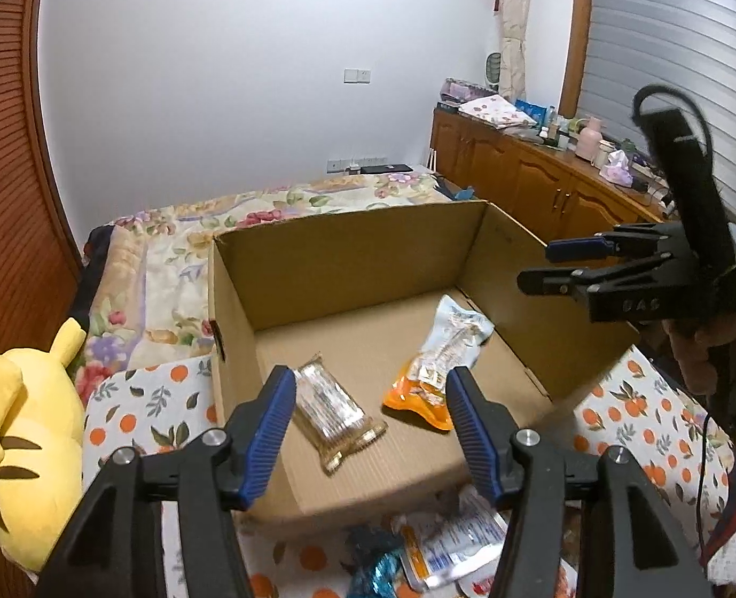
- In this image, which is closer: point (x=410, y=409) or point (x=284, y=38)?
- point (x=410, y=409)
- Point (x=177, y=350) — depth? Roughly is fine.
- 0.6m
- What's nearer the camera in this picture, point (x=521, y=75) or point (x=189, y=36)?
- point (x=189, y=36)
